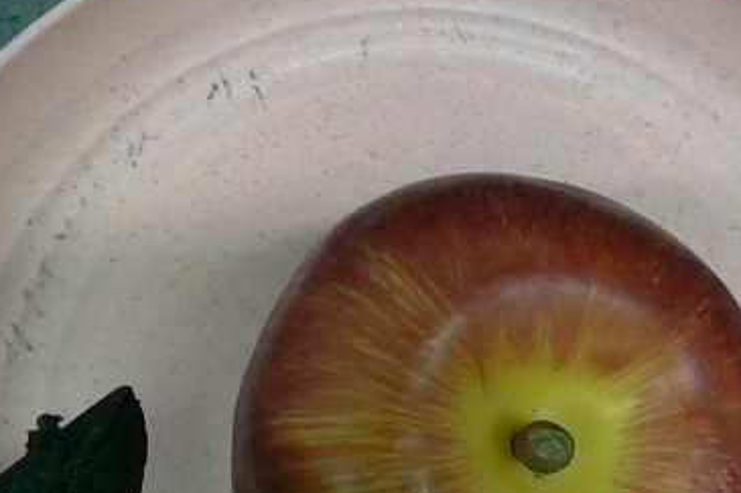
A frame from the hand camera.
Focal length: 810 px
[request] Nearest to the fingers out of the apple and the plate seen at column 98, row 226?
[reply] apple
